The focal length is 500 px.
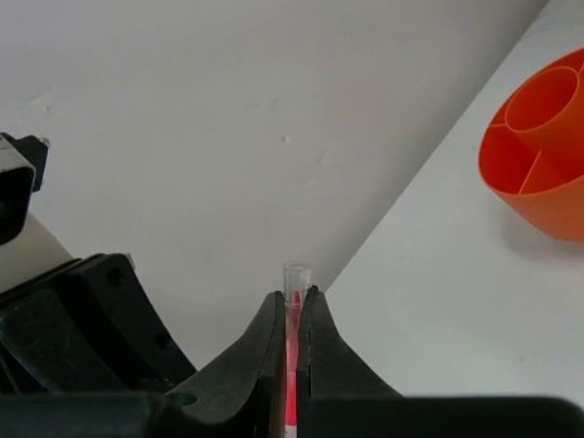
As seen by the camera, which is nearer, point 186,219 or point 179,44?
point 179,44

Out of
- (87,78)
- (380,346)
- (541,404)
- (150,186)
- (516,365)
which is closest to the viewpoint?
(541,404)

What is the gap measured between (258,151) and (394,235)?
0.210 metres

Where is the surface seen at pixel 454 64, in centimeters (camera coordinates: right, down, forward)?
(22.5, -21.2, 68.1)

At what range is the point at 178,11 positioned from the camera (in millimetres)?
597

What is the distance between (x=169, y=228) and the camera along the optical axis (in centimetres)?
67.0

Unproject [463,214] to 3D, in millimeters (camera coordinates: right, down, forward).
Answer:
(196, -5, 560)

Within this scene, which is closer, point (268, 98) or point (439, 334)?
point (439, 334)

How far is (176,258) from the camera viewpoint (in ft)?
2.249

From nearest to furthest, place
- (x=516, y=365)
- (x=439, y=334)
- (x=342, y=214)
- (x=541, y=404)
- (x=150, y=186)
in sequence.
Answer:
(x=541, y=404), (x=516, y=365), (x=439, y=334), (x=150, y=186), (x=342, y=214)

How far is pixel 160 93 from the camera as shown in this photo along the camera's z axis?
2.033ft

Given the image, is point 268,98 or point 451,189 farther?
point 268,98

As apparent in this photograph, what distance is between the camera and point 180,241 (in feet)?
2.227

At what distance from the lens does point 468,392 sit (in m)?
0.426

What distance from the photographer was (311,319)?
115 millimetres

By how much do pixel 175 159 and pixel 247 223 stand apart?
12.8cm

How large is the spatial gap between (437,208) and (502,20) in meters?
0.291

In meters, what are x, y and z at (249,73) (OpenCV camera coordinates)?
(-0.052, -0.181, 0.633)

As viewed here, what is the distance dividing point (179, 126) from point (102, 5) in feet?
0.512

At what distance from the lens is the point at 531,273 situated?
1.446 ft

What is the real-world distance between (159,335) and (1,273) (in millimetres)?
62

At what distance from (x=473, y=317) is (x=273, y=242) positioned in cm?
31.9

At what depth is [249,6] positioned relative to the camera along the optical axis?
24.04 inches
